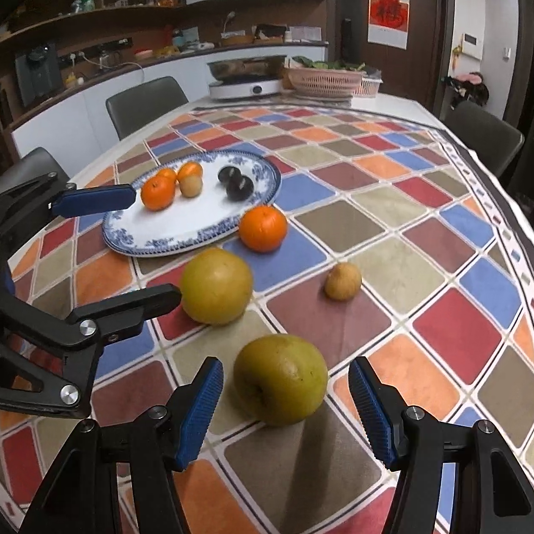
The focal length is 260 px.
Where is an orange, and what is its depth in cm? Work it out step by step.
Position in the image: (264, 224)
Opposite edges: (251, 248), (274, 208)
Size in pixels = sqrt((274 - 251)**2 + (248 - 208)**2) = 46 px
Actual size ~ 3.8 cm
Depth = focal length * actual size / size in pixels = 260 * 3.8 / 46 = 21.5 cm
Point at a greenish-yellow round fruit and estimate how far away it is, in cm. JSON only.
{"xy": [280, 375], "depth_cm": 11.3}
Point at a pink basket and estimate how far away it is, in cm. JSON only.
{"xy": [318, 83], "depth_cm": 53.9}
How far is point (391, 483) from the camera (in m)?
0.111
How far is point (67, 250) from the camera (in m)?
0.242
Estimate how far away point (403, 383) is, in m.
0.150
